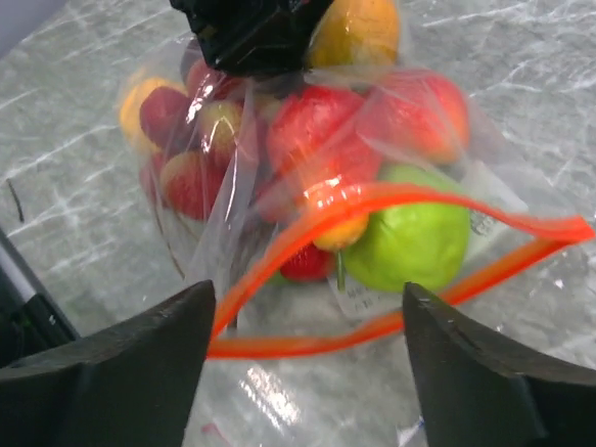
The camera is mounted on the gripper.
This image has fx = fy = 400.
Hey, is the hand aimed at the orange fruit near <357, 33> to within about 0.5 in? True or false?

false

Determine the left-right offset of the orange zip strip from the fingertips. Report lengths in inches.

right by 1.2

What's the remaining forward stroke to the bag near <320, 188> (inches)?

2.0

Is it a move to the right to line the TCP up with the green fruit near <411, 242>? True or false?

true

Give the horizontal offset in the image from the fingertips to the bag. Report lengths in inches.

right by 0.2

Along the line the hand is pointing, how far ahead of the fingertips does the orange fruit near <357, 33> lie (inches)?

7.6

